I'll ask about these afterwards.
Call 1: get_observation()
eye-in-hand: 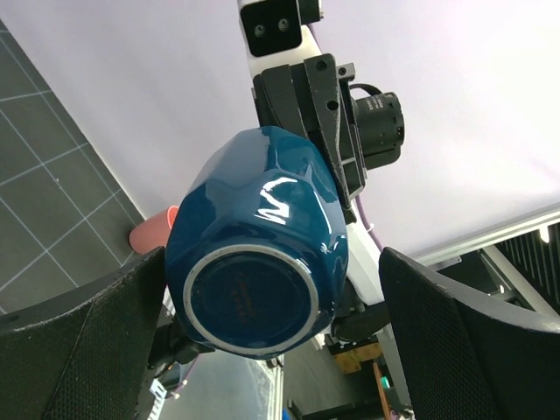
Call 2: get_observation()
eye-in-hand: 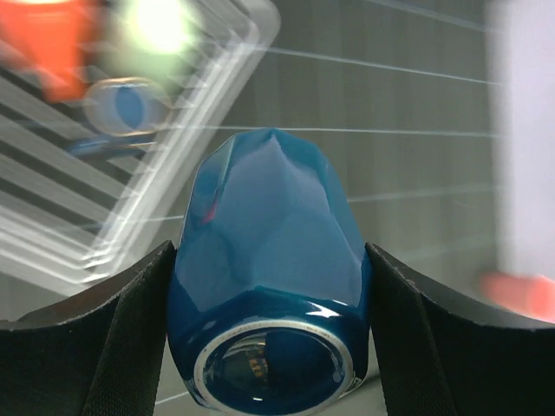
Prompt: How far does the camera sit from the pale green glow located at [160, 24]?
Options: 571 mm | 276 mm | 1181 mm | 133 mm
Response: 276 mm

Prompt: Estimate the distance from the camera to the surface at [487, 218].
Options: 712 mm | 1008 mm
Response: 712 mm

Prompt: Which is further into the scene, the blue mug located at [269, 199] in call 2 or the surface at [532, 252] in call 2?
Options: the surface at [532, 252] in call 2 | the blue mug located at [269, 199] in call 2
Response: the surface at [532, 252] in call 2

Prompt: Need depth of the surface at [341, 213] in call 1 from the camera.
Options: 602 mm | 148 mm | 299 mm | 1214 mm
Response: 148 mm

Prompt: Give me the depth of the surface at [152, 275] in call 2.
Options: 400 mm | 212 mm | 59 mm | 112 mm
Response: 112 mm

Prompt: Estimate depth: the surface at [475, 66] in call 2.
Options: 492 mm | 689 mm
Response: 689 mm

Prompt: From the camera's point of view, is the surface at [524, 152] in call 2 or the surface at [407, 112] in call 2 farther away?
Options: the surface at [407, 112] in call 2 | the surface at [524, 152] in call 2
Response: the surface at [524, 152] in call 2

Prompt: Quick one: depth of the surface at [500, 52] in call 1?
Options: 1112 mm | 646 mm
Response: 646 mm

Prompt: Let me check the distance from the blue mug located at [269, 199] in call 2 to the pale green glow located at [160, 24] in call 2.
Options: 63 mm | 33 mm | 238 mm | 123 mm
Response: 238 mm

